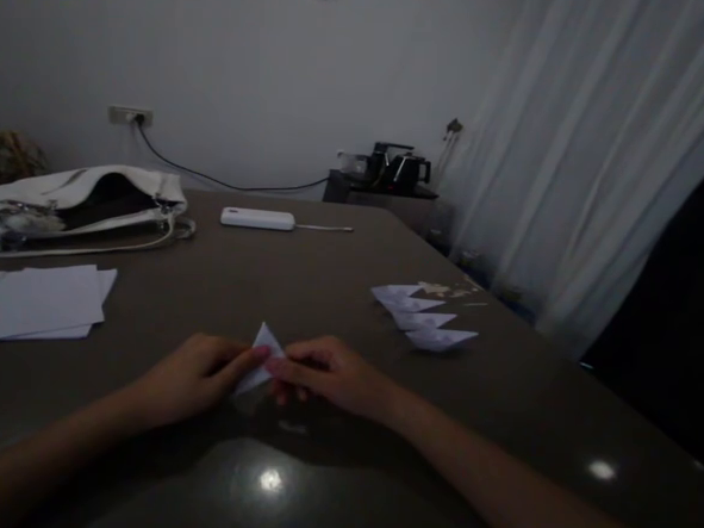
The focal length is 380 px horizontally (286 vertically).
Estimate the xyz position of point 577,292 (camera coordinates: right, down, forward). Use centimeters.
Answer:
(57.5, 8.8, 109.9)

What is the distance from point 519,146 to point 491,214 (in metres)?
0.341

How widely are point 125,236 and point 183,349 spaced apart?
0.395 m

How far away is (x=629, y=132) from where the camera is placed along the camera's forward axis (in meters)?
1.021

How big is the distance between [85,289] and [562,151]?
4.490ft

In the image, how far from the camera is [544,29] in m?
1.233

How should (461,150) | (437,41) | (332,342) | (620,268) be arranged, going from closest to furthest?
(332,342), (620,268), (437,41), (461,150)

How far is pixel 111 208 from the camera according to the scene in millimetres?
588

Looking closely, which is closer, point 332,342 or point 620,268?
point 332,342

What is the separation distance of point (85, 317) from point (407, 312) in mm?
378

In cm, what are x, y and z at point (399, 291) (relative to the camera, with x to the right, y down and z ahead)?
(6.6, 5.0, 58.1)

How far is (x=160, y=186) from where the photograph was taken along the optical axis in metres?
0.623

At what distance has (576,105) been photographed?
1168 millimetres

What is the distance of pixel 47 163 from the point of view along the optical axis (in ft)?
4.151

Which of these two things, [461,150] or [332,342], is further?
[461,150]

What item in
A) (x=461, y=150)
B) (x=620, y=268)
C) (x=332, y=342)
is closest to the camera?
(x=332, y=342)

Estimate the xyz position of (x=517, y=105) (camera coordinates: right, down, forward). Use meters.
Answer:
(0.616, -0.788, 1.383)

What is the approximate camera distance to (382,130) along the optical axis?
153.3cm

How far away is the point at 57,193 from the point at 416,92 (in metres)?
1.415

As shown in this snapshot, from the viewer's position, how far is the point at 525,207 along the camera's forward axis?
4.509 feet

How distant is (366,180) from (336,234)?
2.690ft

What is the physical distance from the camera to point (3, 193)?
1.775 feet
